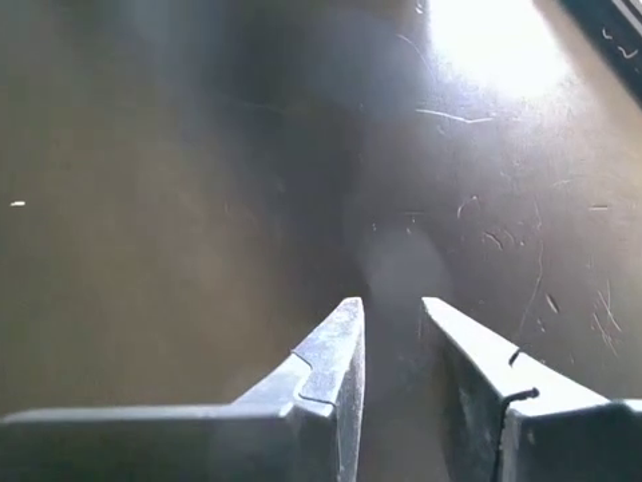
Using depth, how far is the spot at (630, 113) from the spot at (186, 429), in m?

0.344 m

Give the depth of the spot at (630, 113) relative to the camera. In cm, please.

27.7 cm

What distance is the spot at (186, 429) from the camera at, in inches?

1.4 in

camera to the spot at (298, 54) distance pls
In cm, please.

28.6 cm

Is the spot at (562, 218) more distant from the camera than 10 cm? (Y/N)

Y

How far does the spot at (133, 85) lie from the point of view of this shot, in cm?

27.4 cm

